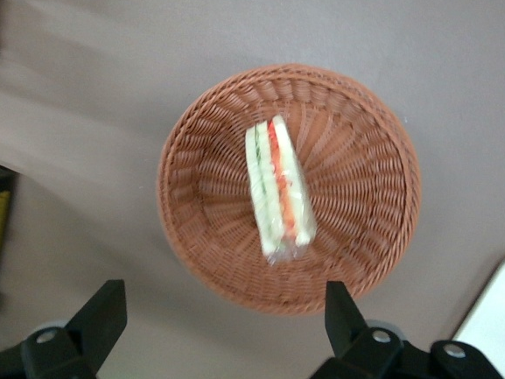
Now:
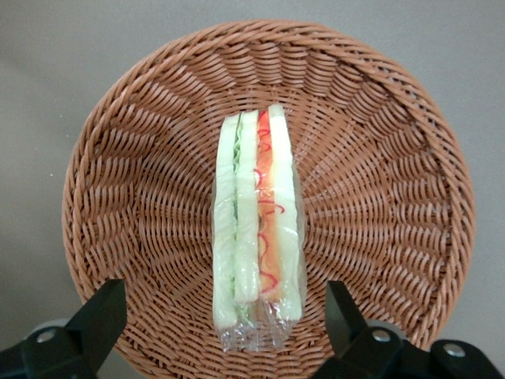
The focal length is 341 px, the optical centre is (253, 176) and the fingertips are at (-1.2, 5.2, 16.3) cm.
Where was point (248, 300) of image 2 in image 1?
[278, 237]
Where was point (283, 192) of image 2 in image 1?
[289, 173]
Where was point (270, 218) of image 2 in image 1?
[284, 190]
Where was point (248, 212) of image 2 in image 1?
[271, 189]
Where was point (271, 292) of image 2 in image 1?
[291, 231]
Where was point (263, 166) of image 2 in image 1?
[276, 159]
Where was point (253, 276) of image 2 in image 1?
[279, 224]
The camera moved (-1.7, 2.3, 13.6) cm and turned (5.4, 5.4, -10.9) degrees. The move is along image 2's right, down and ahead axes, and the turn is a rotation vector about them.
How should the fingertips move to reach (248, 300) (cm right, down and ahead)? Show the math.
Match in image 1: (278, 237)
Lens distortion: small
Corrected for the turn = (278, 237) rotated by (-5.4, -5.4, 10.9) degrees = (231, 271)
Disparity in y = 271 - 300 = -29 px
Pixels from centre = 271 - 176 = 95 px
Depth = (focal length * move down - pixels from centre * move ahead) / disparity = (341 * 2.3 - 95 * 13.6) / (-29) = (784.3 - 1292) / (-29) = -507.7 / (-29) = 17.5 cm
Right of the camera = (x - centre x) * depth / focal length = (248 - 253) * 17.5 / 341 = -0.3 cm
Down from the camera = (y - centre y) * depth / focal length = (300 - 176) * 17.5 / 341 = 6.4 cm
Offset = (right, down, depth) - fingertips = (-0.3, 6.4, 17.5) - (-1.2, 5.2, 16.3) = (0.9, 1.2, 1.2) cm
Would the fingertips close on that exact spot? maybe
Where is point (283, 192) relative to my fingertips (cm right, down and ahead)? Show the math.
Match in image 1: (289, 173)
Lens distortion: small
Corrected for the turn = (289, 173) rotated by (-5.4, -5.4, 10.9) degrees = (254, 209)
Disparity in x = 254 - 283 = -29 px
Pixels from centre = 254 - 253 = 1 px
Depth = (focal length * move right - pixels from centre * move ahead) / disparity = (341 * (-1.7) - 1 * 13.6) / (-29) = (-579.7 - 13.6) / (-29) = -593.3 / (-29) = 20.5 cm
Right of the camera = (x - centre x) * depth / focal length = (283 - 253) * 20.5 / 341 = 1.8 cm
Down from the camera = (y - centre y) * depth / focal length = (192 - 176) * 20.5 / 341 = 1.0 cm
Offset = (right, down, depth) - fingertips = (1.8, 1.0, 20.5) - (-1.2, 5.2, 16.3) = (3.0, -4.2, 4.2) cm
Would the fingertips close on that exact spot? no
